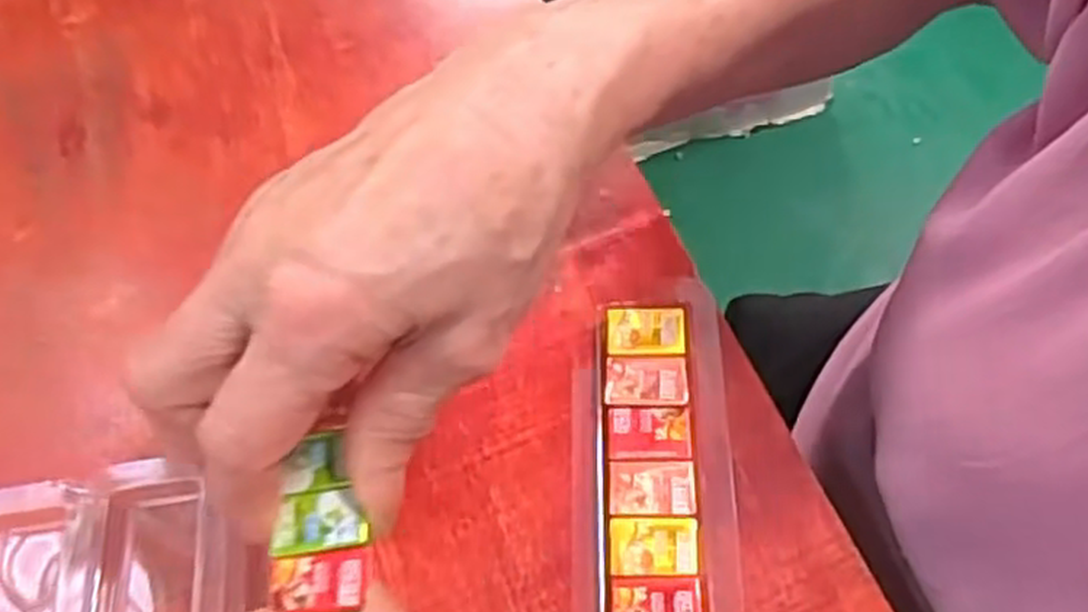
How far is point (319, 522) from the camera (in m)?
0.239
